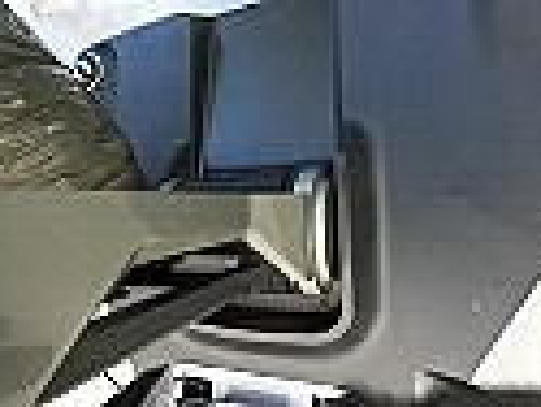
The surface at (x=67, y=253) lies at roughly 13.4 cm from the camera.
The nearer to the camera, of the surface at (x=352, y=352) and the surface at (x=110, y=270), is the surface at (x=110, y=270).
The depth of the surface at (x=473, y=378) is 35.4 cm.
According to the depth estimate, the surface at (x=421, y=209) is 36.7 cm from the camera.
